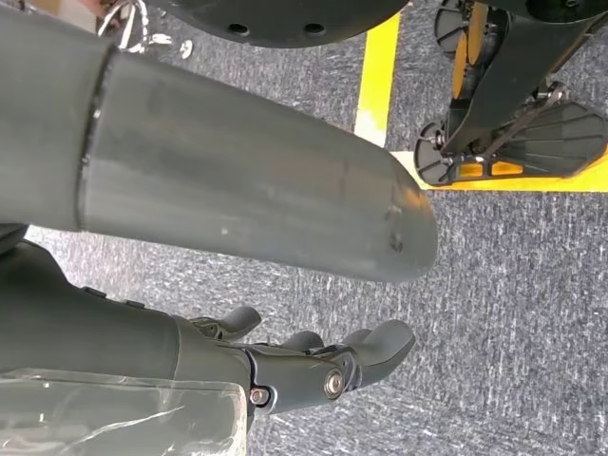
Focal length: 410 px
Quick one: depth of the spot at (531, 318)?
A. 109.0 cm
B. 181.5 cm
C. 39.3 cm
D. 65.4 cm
D. 65.4 cm
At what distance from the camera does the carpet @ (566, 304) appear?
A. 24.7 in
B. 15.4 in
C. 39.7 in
A. 24.7 in
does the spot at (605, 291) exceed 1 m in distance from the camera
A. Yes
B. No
B. No
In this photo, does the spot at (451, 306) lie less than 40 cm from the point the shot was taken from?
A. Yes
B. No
B. No
